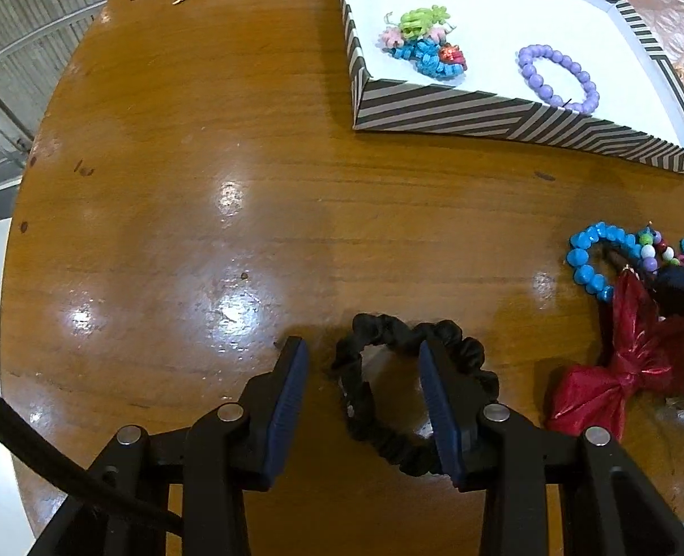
Query: Give me the range from the camera to the black scrunchie near x=411, y=387.
Result: It's 131 mm away.
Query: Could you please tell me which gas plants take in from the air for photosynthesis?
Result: Carbon dioxide
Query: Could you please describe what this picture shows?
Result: A two-fingered gripper is positioned around a black scrunchie on a shiny wooden table, with a red bow, colourful beads and a striped box of accessories nearby.
Query: What distance separates the round wooden table near x=195, y=160 from the camera?
Result: Around 143 mm.
Query: Is it the surface at x=414, y=458 or the surface at x=574, y=241 that's farther from the camera?
Result: The surface at x=574, y=241, I'd say.
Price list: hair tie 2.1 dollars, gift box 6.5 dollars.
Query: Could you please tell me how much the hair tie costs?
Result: The hair tie costs 2.1 dollars.
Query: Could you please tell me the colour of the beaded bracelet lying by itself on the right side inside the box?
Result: The bracelet is light purple.
Query: How far from the camera would you say the striped tray near x=478, y=120 is?
Result: The depth is 139 mm.
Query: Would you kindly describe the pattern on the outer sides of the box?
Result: Dark and light stripes
